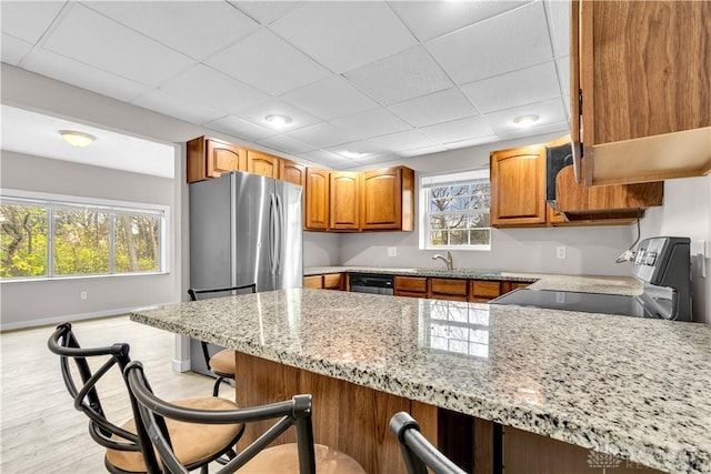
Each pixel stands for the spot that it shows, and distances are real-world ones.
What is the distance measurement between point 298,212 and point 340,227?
982 millimetres

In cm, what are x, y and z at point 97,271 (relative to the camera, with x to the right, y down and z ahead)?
(-424, 57, 569)

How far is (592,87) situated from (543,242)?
3.31 m

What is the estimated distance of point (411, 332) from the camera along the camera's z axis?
95 centimetres

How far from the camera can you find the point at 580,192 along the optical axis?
202 cm

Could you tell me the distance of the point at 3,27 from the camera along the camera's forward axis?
1.90m

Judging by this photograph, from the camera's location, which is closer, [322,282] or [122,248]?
[322,282]

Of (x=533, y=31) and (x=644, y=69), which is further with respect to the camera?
(x=533, y=31)

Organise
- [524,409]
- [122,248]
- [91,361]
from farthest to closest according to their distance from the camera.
1. [122,248]
2. [91,361]
3. [524,409]

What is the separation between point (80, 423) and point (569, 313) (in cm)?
290

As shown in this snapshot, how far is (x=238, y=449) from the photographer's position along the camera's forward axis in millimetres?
1315

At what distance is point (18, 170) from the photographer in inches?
189

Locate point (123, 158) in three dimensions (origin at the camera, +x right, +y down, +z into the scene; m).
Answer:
(-3.43, -1.17, 5.14)

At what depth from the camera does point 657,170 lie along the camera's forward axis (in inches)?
40.3

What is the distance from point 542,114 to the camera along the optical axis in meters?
3.04

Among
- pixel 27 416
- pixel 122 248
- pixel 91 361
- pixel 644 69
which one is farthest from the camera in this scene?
pixel 122 248

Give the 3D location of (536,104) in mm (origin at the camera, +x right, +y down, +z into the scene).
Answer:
(1479, -1083, 2842)

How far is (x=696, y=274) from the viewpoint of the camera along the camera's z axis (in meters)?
1.24

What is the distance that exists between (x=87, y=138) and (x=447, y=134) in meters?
3.99

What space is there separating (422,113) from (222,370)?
2536 mm

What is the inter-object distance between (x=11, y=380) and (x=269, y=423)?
129 inches

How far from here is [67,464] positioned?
5.99 ft
